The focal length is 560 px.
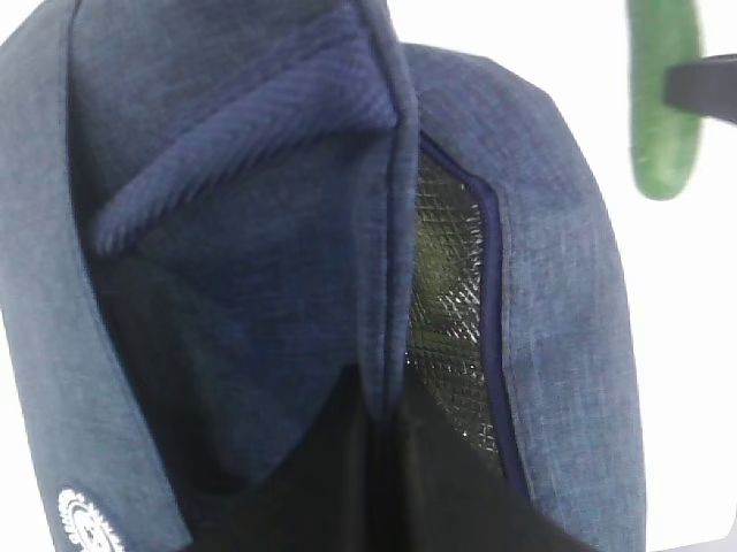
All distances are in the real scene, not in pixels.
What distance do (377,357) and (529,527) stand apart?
4.0 centimetres

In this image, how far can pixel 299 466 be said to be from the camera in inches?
3.13

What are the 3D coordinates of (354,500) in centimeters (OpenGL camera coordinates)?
(-0.2, -3.1, -7.2)

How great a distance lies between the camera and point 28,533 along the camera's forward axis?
0.20m

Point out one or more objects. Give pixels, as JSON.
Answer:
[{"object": "lunch bag", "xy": [564, 230]}, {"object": "small round white logo", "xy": [86, 523]}]

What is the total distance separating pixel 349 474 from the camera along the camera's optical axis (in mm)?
78

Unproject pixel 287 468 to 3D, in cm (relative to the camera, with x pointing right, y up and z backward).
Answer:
(-1.1, -2.9, -7.9)

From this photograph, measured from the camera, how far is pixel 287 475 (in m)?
0.08

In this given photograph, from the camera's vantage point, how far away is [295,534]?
0.06m

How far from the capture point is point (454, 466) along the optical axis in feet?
0.26

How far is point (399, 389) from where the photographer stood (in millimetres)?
101

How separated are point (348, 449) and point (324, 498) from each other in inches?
0.50

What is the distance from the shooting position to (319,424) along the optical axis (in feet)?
0.30
